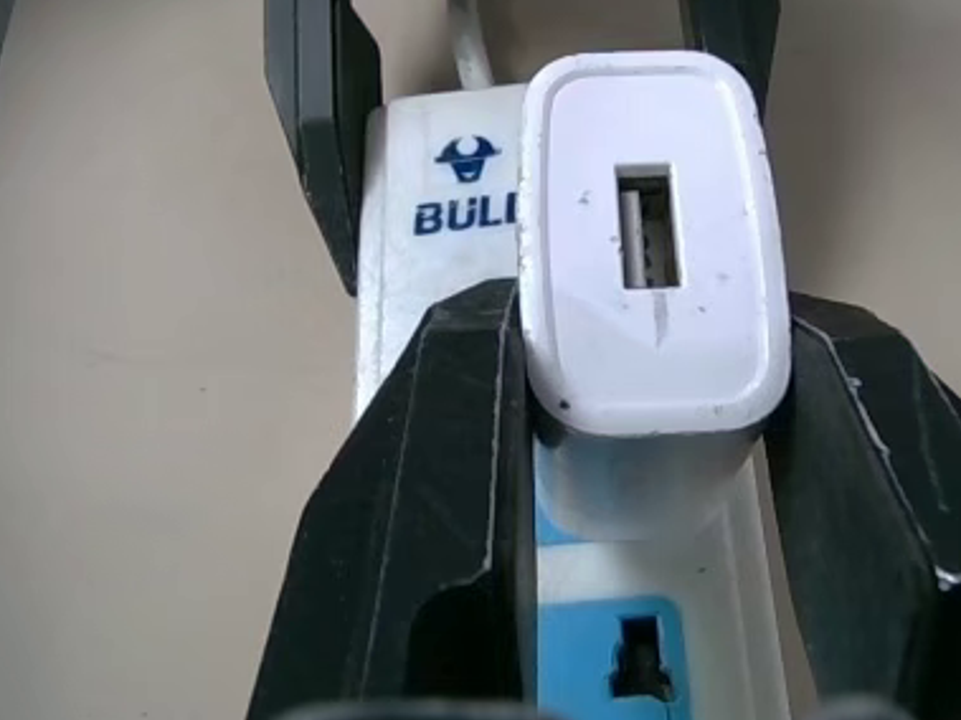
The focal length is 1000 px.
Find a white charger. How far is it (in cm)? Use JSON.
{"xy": [650, 234], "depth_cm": 9.3}
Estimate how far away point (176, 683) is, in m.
0.162
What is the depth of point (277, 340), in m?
0.188
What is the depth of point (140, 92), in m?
0.221
